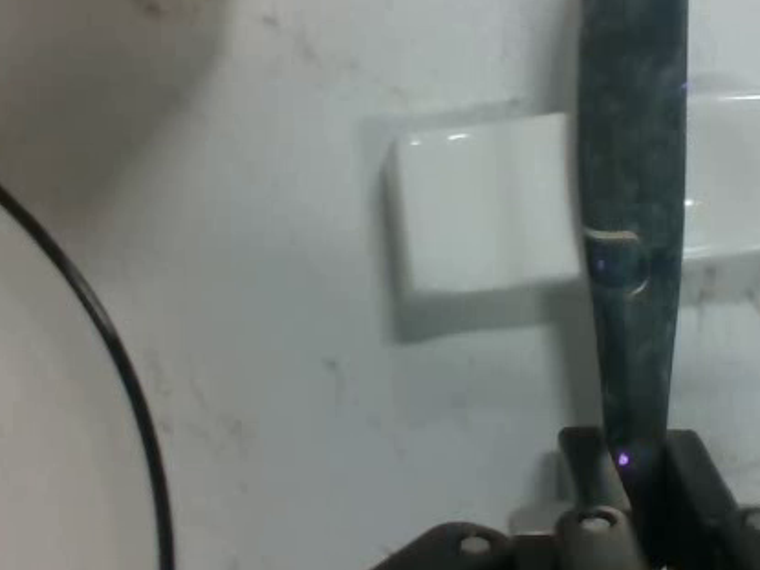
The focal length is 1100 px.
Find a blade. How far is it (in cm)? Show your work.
Location: (632, 90)
Edges: (579, 183), (683, 185)
Size in pixels = √((683 - 579)² + (185 - 183)²) = 104 px
Actual size ≈ 1.7 cm
Depth = focal length × actual size / size in pixels = 1100 × 1.7 / 104 = 18.0 cm
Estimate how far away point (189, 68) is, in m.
0.204
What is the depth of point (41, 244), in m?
0.174
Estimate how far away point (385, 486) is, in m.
0.196
